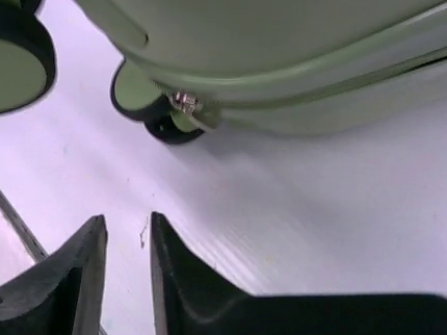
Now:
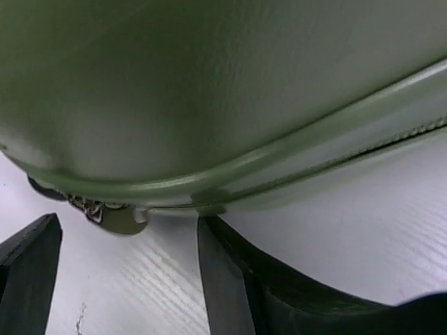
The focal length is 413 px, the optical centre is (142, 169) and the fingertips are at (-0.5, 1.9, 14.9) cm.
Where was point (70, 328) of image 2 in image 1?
[135, 235]
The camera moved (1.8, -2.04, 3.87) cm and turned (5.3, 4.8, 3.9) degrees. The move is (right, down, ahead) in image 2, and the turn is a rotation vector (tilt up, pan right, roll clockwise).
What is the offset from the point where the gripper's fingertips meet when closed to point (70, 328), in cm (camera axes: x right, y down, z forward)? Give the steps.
In image 1: (135, 235)
Lens distortion: small
With the camera's turn undone = (135, 235) rotated by (-5.3, -4.8, -3.9) degrees = (106, 277)
Disparity in y = 277 - 328 = -51 px
Pixels from centre = 277 - 169 = 108 px
Depth = (focal length * move down - pixels from centre * move ahead) / disparity = (413 * (-2.04) - 108 * 3.87) / (-51) = (-842.52 - 417.96) / (-51) = -1260.48 / (-51) = 24.7 cm
Right of the camera = (x - centre x) * depth / focal length = (70 - 142) * 24.7 / 413 = -4.3 cm
Down from the camera = (y - centre y) * depth / focal length = (328 - 169) * 24.7 / 413 = 9.5 cm
Offset = (right, down, depth) - fingertips = (-4.3, 9.5, 24.7) - (-0.5, 1.9, 14.9) = (-3.8, 7.6, 9.8) cm
Would the fingertips close on that exact spot? no
